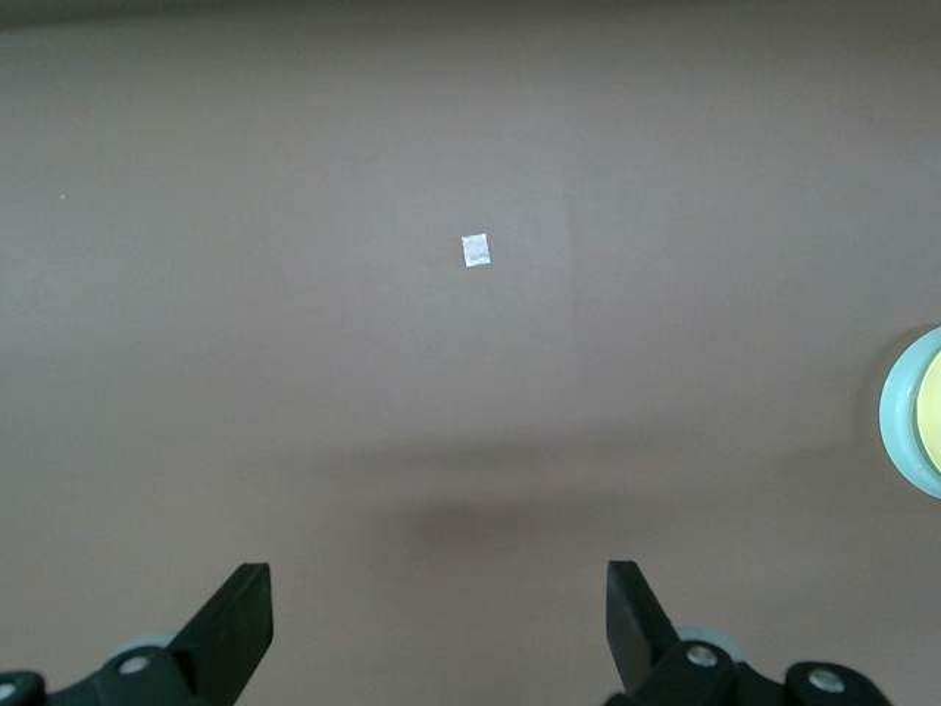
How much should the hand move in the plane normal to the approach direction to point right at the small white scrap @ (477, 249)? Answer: 12 mm to the right / 135 mm up
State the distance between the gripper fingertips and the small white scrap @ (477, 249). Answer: 428 mm
